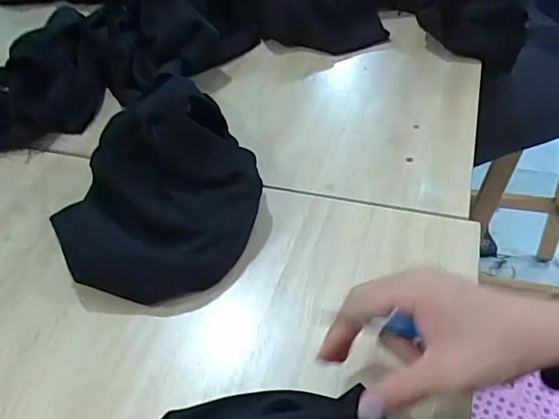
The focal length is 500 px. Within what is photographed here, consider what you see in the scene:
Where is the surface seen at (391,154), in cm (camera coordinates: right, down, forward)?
(13.6, -6.6, 61.2)

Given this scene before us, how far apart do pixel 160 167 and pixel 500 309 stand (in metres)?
0.34

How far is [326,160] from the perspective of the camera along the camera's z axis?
60.6cm

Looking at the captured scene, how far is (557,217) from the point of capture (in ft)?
4.29

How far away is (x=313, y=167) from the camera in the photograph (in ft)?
1.99

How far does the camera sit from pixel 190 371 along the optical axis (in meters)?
0.42

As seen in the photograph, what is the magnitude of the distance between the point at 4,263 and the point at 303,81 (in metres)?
0.45

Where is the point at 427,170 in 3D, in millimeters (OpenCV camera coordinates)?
(171, -46, 584)

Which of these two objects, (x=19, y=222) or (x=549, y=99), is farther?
(x=549, y=99)

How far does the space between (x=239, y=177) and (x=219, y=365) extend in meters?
0.19

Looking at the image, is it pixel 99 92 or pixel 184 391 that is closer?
pixel 184 391

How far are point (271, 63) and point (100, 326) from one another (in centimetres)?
49.2

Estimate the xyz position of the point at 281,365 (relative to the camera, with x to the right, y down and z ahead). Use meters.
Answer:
(0.002, 0.132, 0.427)

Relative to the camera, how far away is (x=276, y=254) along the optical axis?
0.51 meters

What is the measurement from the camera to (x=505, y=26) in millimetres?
773

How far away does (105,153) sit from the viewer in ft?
1.80

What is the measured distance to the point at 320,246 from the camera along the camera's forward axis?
1.680 ft

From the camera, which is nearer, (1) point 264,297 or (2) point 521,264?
(1) point 264,297

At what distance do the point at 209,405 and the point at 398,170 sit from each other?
33.6 cm

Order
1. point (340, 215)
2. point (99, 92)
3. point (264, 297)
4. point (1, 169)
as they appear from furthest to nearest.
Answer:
point (99, 92)
point (1, 169)
point (340, 215)
point (264, 297)

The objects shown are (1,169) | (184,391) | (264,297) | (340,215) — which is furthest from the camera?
(1,169)

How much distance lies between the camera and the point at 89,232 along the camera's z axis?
19.61 inches

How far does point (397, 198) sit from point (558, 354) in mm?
262
